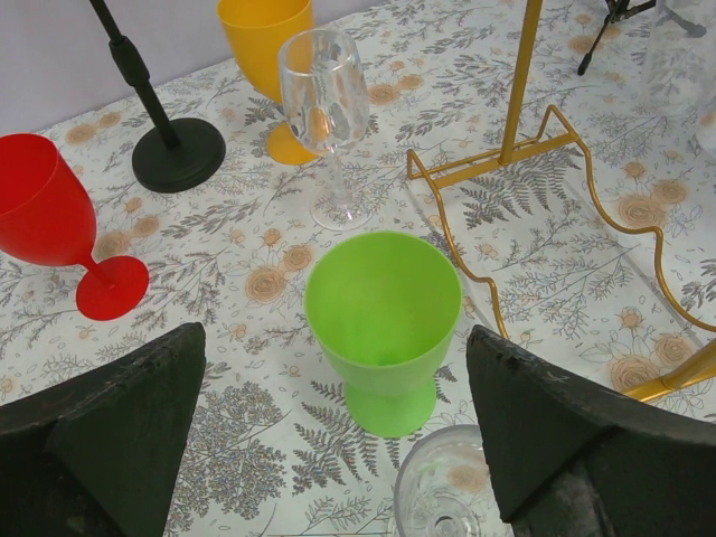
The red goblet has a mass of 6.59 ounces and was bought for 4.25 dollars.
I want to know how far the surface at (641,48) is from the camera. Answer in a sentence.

The distance between the lens and the surface at (641,48) is 59.5 centimetres.

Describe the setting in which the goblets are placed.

They are on a flat, table-like surface with a printed white covering, next to a plain pale wall or panel.

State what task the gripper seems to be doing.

The open gripper seems to be positioned to pick up the green goblet.

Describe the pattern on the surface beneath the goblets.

It has a botanical pattern of orange-toned flowers and grey leafy sprigs on a white background.

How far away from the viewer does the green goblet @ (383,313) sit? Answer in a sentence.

The z-distance from the camera to the green goblet @ (383,313) is 32.0 centimetres.

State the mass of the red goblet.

The red goblet has a mass of 6.59 ounces.

